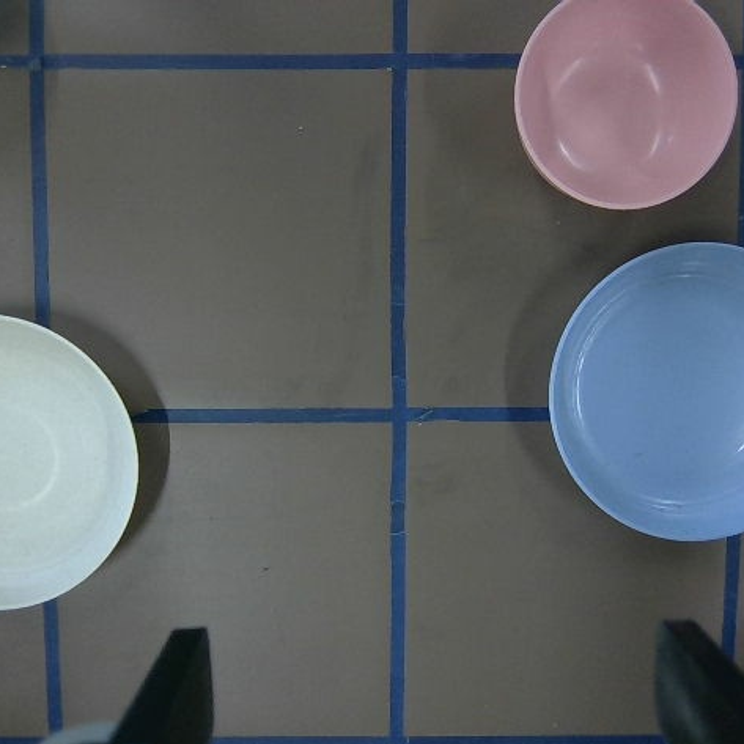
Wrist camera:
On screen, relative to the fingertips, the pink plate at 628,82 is higher.
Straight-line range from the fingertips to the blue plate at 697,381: 16 inches.
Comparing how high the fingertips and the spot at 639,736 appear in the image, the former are higher.
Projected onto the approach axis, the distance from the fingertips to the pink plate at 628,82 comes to 14 inches.
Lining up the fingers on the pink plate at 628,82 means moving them 6 inches right and 9 inches up.
